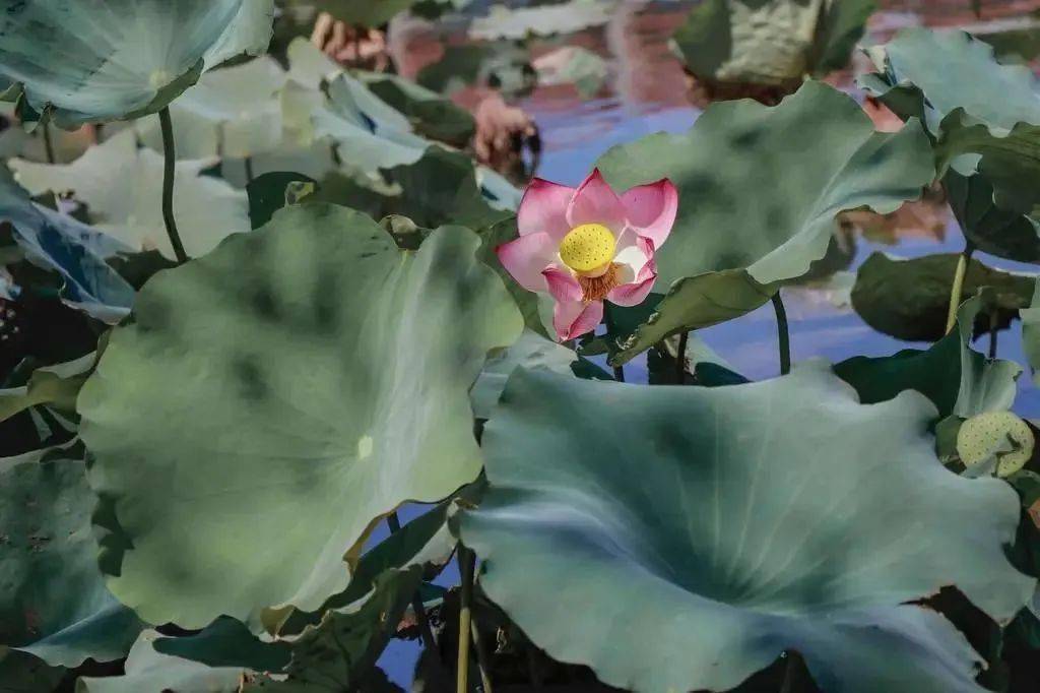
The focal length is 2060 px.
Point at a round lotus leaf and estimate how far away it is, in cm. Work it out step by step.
Location: (285, 410)
Edge pixels: (111, 572), (475, 235)
Size in the image = √((475 - 111)² + (572 - 235)²) = 496 px
Physical size ≈ 50.9 cm
Depth = focal length · physical size / size in the image = 2060 · 50.9 / 496 = 211.4 cm
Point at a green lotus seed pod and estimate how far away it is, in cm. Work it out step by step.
Location: (995, 441)
Edge pixels: (957, 436), (1032, 445)
Size in the image = √((1032 - 957)² + (445 - 436)²) = 76 px
Physical size ≈ 7.7 cm
Depth = focal length · physical size / size in the image = 2060 · 7.7 / 76 = 208.7 cm
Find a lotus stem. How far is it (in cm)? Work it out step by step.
Location: (170, 183)
Edge pixels: (164, 109), (178, 260)
Size in the image = √((178 - 164)² + (260 - 109)²) = 152 px
Physical size ≈ 19.1 cm
Depth = focal length · physical size / size in the image = 2060 · 19.1 / 152 = 258.9 cm
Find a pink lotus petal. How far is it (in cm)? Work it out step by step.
Location: (652, 209)
Edge pixels: (650, 183), (655, 246)
Size in the image = √((655 - 650)² + (246 - 183)²) = 63 px
Physical size ≈ 6.7 cm
Depth = focal length · physical size / size in the image = 2060 · 6.7 / 63 = 219.1 cm
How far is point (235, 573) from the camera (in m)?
2.060
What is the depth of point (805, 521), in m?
1.925
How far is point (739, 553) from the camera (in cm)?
192.1
